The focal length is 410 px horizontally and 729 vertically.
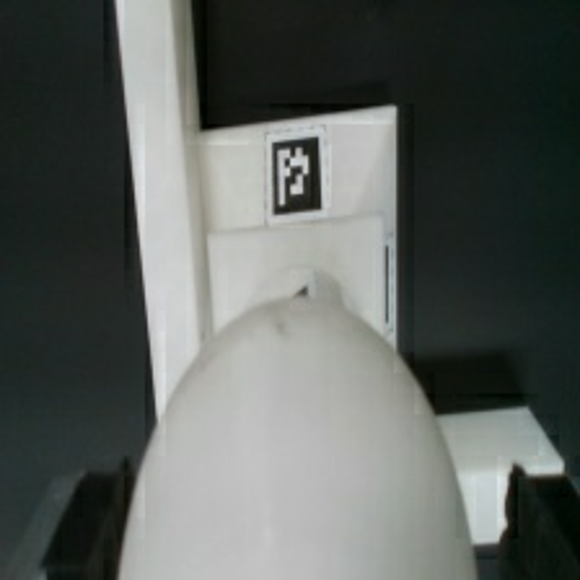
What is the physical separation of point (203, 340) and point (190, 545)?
0.122 metres

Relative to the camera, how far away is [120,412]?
20.7 centimetres

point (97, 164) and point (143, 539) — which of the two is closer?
point (143, 539)

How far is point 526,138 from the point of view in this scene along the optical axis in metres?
0.183

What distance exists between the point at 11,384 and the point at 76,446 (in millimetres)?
36

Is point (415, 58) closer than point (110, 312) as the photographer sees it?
Yes

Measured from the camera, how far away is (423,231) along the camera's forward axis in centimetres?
19.0

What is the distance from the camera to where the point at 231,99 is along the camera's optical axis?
18.3cm

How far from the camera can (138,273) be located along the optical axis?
19.6 cm

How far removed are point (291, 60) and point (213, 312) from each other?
0.080m

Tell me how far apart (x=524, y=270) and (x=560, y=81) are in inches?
1.93

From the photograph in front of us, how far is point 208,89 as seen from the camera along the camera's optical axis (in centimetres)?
18.2

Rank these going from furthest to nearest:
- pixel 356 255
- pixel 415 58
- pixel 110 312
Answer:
pixel 110 312
pixel 415 58
pixel 356 255

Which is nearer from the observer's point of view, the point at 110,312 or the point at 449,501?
the point at 449,501

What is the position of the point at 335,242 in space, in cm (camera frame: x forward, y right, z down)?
(12.8, 1.3, -0.8)

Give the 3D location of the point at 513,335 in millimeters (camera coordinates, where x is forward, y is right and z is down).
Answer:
(197, 105, 13)

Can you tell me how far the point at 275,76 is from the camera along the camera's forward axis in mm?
181

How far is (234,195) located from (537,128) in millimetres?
135

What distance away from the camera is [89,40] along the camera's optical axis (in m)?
0.180

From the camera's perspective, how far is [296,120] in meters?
0.176

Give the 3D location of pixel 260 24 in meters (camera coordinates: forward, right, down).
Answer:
(0.177, -0.015, -0.064)

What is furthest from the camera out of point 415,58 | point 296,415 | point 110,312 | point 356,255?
point 110,312
